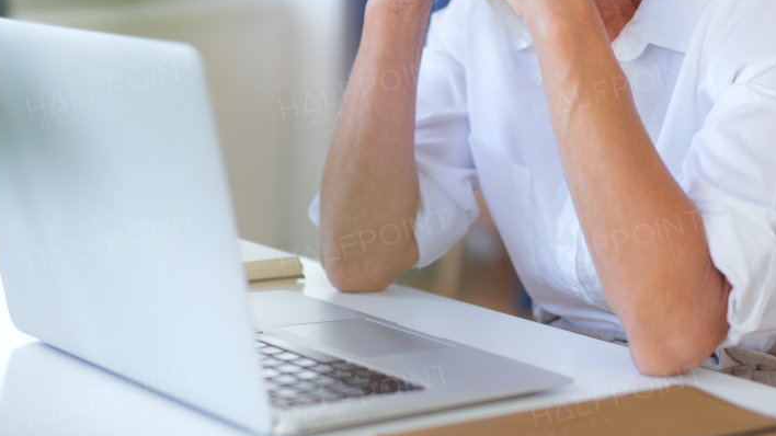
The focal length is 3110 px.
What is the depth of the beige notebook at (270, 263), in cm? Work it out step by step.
Edge pixels: (242, 264), (302, 264)
Real span ≈ 4.3 cm
Span in pixels = 302 − 242 = 60 px
Depth = focal length × real span / span in pixels = 3110 × 4.3 / 60 = 222.9 cm
